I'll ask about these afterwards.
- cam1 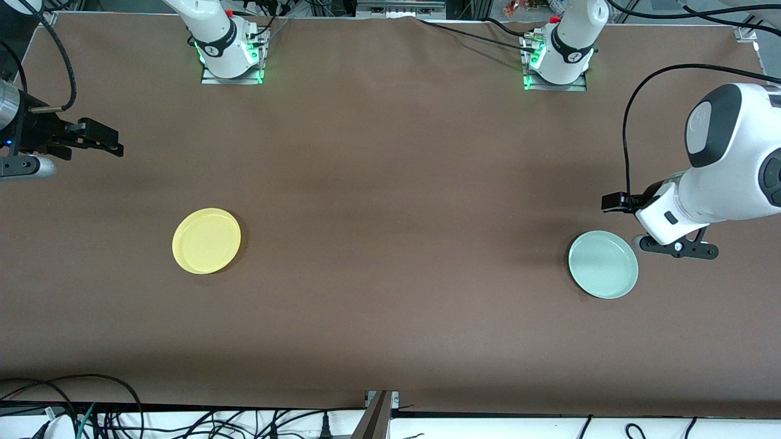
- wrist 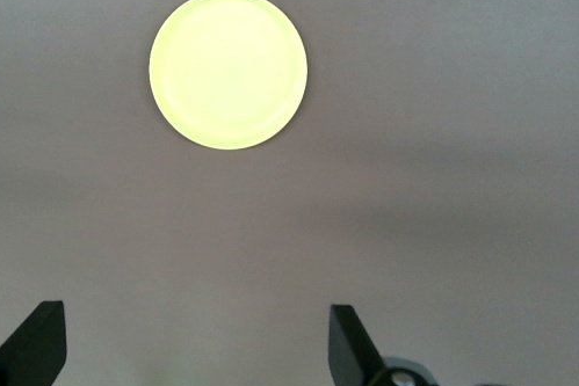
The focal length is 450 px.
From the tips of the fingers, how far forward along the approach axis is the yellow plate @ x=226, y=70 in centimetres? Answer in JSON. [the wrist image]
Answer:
{"result_cm": 39.4}
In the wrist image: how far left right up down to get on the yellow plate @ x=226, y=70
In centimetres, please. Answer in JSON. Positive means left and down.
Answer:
{"left_cm": -0.9, "down_cm": -11.4}
